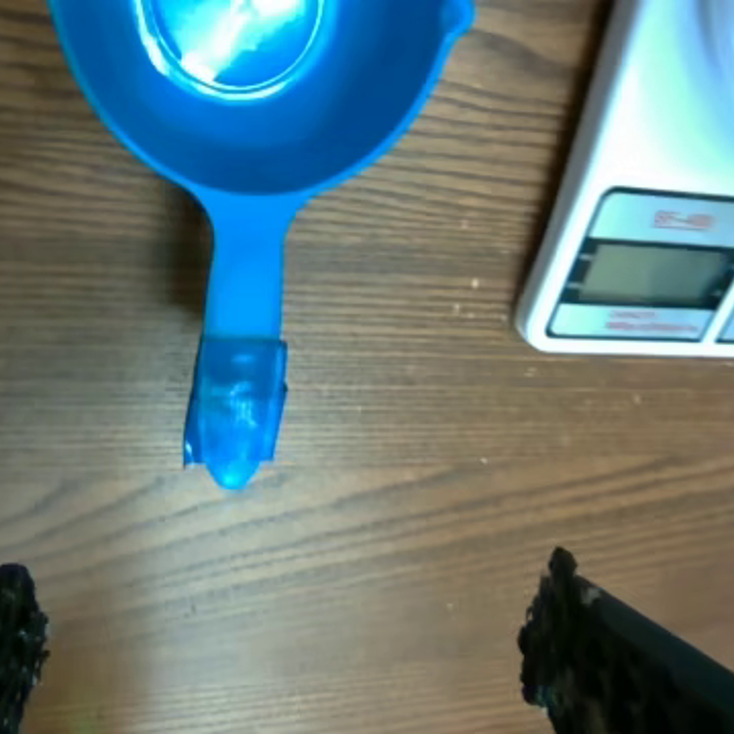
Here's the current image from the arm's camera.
how far till the fingertips are even with the white scale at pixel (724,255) -> 150 mm
Going 200 mm along the direction the fingers point: short of the blue scoop still? Return a boolean. -> false
Looking at the gripper, is the white scale off to its left or its right? -> right
Give me the side offset to the blue scoop, measured from the fingertips. -> left 10 mm
Measure how far the blue scoop sits above or below the gripper's centerline in the wrist view. -> up 60 mm
